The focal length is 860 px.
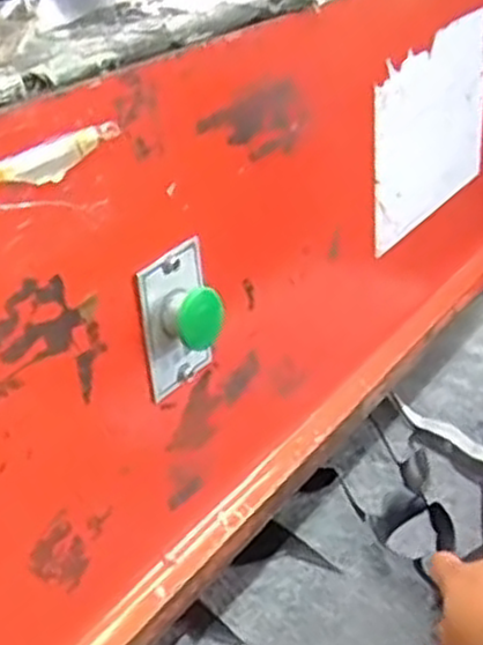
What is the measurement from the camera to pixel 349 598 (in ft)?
2.105

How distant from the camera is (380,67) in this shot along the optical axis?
2.286 ft

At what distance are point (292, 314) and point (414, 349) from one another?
8.68 inches

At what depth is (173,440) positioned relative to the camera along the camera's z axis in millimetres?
568

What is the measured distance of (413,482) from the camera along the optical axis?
2.401ft

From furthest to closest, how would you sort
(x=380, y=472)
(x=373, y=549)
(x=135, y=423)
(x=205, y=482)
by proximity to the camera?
(x=380, y=472) > (x=373, y=549) > (x=205, y=482) > (x=135, y=423)

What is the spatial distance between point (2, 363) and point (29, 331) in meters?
0.022

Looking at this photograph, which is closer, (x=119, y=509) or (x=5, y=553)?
(x=5, y=553)

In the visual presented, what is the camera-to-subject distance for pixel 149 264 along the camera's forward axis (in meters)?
0.507

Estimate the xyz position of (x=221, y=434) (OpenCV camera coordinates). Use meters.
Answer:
(-0.014, 0.079, 0.603)

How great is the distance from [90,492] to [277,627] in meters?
0.203

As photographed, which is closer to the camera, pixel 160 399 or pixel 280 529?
pixel 160 399

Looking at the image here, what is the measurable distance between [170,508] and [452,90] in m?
0.479

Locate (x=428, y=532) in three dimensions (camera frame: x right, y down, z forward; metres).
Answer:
(0.151, 0.170, 0.682)

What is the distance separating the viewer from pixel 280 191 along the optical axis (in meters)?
0.611

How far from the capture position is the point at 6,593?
46.8 cm

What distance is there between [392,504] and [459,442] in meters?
0.119

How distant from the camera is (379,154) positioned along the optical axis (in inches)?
28.67

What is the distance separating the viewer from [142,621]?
21.40 inches

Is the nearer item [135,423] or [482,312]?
[135,423]

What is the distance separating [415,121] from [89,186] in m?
0.405

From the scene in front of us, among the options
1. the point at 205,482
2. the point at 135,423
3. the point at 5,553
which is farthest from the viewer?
the point at 205,482

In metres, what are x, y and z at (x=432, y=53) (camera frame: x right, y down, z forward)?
(0.166, -0.232, 0.762)
